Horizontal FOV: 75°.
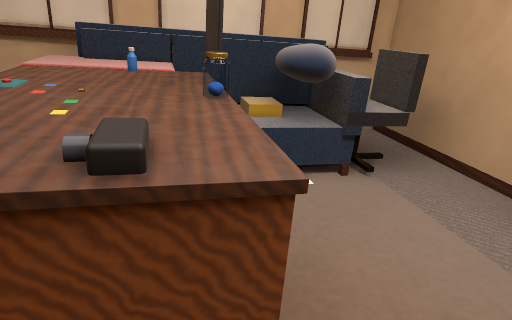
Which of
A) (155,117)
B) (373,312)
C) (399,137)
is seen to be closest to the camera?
(155,117)

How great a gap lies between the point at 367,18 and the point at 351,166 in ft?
5.875

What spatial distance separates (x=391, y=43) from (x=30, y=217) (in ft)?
13.256

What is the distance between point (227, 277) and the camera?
2.067 ft

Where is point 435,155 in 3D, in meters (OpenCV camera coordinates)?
(1.729, -0.043, 3.221)

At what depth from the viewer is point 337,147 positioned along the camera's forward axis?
260.1 centimetres

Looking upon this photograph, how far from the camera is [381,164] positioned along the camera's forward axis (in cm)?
301.2

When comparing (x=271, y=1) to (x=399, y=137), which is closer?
(x=271, y=1)

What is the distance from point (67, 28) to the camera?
2.953m

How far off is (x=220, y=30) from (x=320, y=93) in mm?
1748

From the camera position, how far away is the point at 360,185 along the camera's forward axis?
252.8 centimetres

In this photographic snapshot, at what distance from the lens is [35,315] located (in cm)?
55.5

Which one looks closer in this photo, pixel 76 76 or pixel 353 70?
pixel 76 76

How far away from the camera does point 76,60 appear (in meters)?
2.339

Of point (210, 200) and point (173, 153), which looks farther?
point (173, 153)

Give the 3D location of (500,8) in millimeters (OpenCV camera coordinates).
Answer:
(1879, -1164, 2569)

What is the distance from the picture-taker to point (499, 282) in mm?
1596

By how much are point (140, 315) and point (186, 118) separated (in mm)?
482

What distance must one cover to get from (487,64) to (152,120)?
9.464ft

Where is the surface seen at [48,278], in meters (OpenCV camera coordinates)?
(-0.333, 0.190, 0.536)

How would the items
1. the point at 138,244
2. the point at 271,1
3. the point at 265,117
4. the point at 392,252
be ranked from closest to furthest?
the point at 138,244, the point at 392,252, the point at 265,117, the point at 271,1

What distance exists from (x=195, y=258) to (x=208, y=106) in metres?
0.560

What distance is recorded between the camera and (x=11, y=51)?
2.909 m
